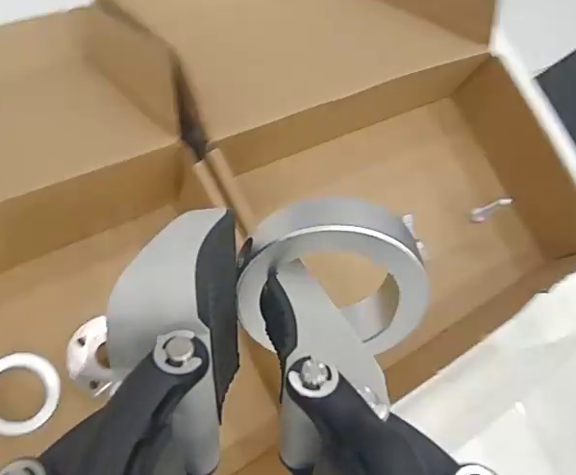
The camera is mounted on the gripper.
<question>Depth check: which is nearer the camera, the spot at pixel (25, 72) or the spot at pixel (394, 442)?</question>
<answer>the spot at pixel (394, 442)</answer>
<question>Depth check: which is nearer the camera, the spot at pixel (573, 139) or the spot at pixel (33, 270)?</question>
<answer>the spot at pixel (33, 270)</answer>
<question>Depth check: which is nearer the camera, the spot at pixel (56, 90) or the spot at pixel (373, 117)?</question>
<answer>the spot at pixel (56, 90)</answer>
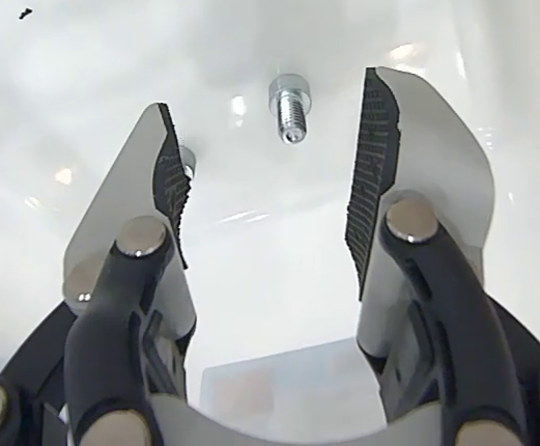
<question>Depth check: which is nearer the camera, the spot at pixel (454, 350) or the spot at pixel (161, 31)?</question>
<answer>the spot at pixel (454, 350)</answer>
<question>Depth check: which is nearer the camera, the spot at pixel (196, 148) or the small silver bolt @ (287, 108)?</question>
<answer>the small silver bolt @ (287, 108)</answer>
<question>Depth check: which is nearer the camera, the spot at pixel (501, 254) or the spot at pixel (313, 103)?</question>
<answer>the spot at pixel (313, 103)</answer>
